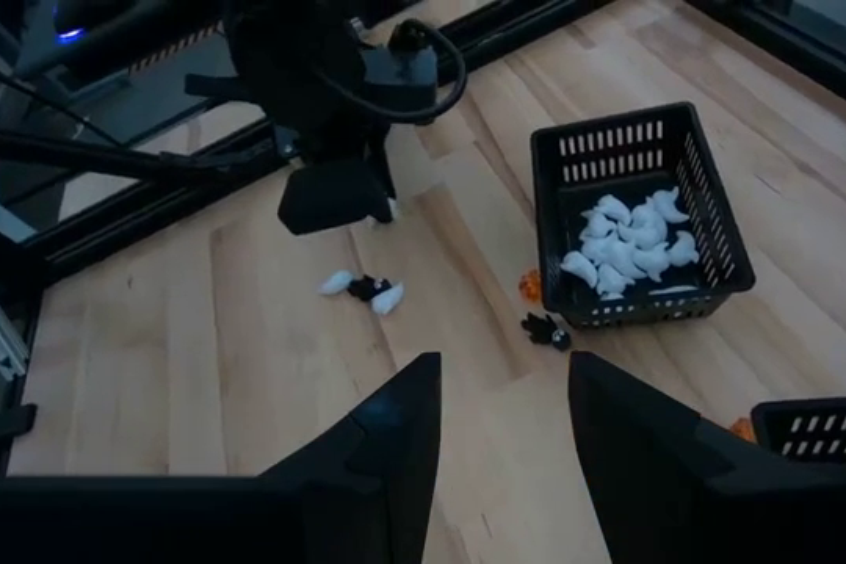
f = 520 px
(1) How far does the hand have to reach forward to get level with the basket at x=625, y=155?
A. 19 centimetres
B. 30 centimetres
Solution: B.
(2) How far does the hand have to reach forward to get level with the white ghost at x=575, y=265?
A. 13 centimetres
B. 24 centimetres
C. 7 centimetres
D. 43 centimetres
Solution: B.
(3) Is the basket at x=625, y=155 on the gripper's right or left side?
A. right
B. left
Solution: A.
(4) What lateral offset separates the white ghost at x=575, y=265 from the gripper's fingertips?
A. right by 7 centimetres
B. left by 7 centimetres
Solution: A.
(5) In the hand cam, gripper up or down to aim squarely at the basket at x=625, y=155?
A. up
B. down
Solution: A.
